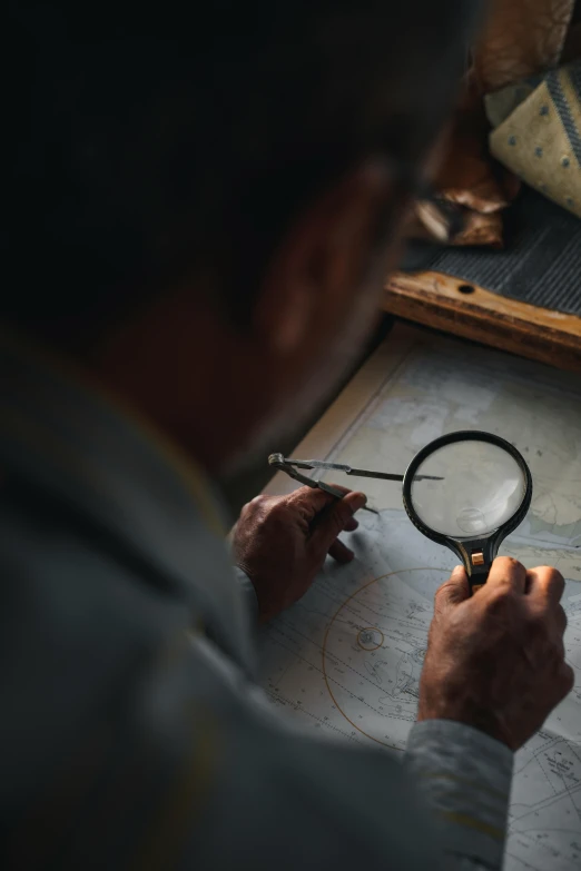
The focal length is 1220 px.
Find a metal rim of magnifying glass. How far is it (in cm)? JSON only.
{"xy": [451, 441], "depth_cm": 87.3}
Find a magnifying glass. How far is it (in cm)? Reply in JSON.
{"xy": [469, 496], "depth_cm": 84.0}
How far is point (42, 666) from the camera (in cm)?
49.4
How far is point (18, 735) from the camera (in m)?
0.490
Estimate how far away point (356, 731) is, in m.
0.785
